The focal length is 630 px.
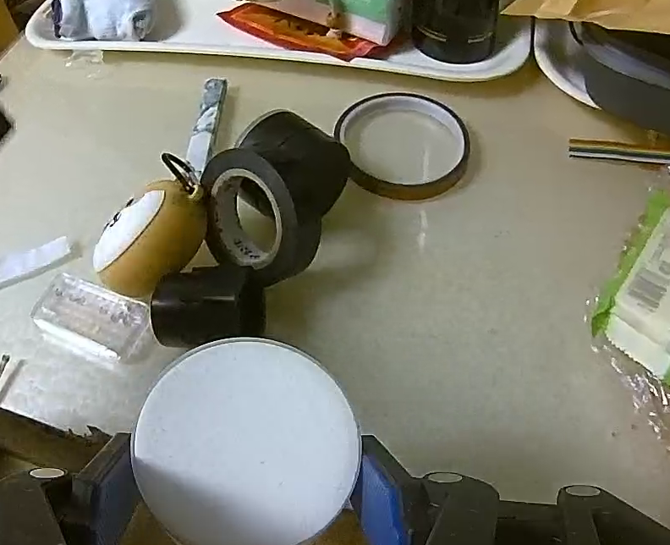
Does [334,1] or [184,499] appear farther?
[334,1]

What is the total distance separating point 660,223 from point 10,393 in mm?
365

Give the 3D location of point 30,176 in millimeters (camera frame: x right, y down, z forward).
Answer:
(-212, -70, 405)

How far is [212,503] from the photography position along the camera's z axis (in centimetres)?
11.9

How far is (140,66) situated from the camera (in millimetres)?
466

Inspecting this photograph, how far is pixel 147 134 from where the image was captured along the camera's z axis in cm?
41.9

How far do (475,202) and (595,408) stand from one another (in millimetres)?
140

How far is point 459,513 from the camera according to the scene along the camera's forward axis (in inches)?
3.36

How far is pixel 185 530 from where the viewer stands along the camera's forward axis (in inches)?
4.58

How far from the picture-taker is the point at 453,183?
0.38 m

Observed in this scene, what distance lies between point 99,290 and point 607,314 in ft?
0.90

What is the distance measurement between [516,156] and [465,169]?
1.48 inches

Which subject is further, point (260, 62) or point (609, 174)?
point (260, 62)

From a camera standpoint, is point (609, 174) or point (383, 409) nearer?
point (383, 409)

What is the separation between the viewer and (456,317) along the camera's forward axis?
326 millimetres

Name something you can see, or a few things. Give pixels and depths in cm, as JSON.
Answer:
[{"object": "white round container", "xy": [245, 456], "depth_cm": 12.5}]

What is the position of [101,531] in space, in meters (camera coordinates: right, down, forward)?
(-0.037, 0.042, 0.091)

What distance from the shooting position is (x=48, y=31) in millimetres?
489
